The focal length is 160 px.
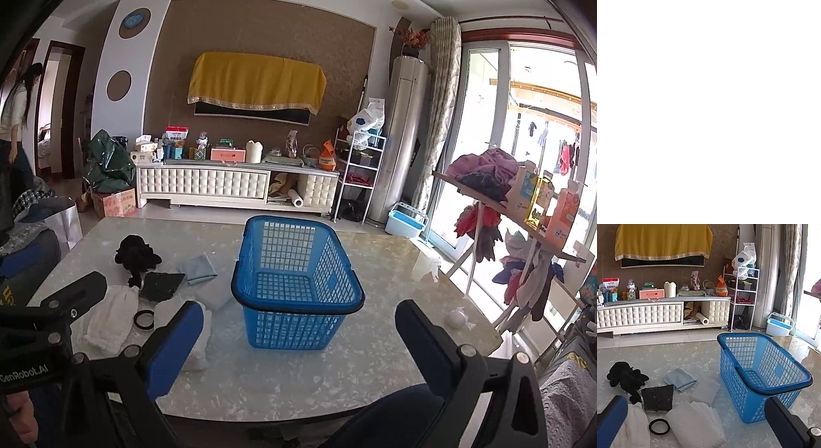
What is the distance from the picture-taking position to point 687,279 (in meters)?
1.930

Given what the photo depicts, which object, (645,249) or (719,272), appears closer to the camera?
(645,249)

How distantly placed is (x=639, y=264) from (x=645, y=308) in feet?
1.861

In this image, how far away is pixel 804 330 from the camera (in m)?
2.028

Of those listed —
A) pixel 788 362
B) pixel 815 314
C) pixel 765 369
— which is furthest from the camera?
pixel 815 314

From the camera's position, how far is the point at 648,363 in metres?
0.526

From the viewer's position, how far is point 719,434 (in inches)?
11.20

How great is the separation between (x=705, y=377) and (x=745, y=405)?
0.199 meters

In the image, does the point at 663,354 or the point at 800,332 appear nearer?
the point at 663,354

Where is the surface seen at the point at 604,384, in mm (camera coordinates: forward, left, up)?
(397, 312, -140)

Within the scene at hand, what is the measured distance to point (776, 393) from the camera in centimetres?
26.0

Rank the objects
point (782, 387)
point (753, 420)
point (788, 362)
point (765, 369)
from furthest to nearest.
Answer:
point (765, 369) → point (788, 362) → point (753, 420) → point (782, 387)

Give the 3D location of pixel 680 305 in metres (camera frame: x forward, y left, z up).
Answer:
(1.726, 0.307, 0.337)

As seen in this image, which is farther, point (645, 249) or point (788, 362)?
point (645, 249)

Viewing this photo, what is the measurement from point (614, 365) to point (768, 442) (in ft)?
1.467

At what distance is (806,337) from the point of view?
1980 millimetres

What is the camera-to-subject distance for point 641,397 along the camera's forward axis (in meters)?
0.372

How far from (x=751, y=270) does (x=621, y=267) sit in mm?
1545

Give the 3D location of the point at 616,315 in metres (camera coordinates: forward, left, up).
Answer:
(1.491, 0.953, 0.234)

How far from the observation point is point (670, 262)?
1.752m

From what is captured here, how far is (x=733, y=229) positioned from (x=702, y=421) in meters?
2.291

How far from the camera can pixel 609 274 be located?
1.577 metres

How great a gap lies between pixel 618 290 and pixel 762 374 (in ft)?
5.615
